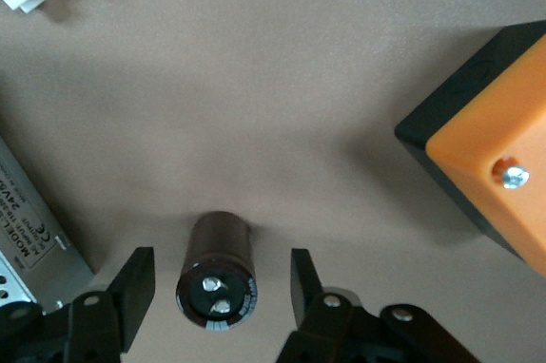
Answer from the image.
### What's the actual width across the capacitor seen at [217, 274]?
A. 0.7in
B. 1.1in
B

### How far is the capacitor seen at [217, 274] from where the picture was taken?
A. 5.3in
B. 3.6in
A

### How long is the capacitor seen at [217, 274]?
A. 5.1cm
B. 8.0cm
A

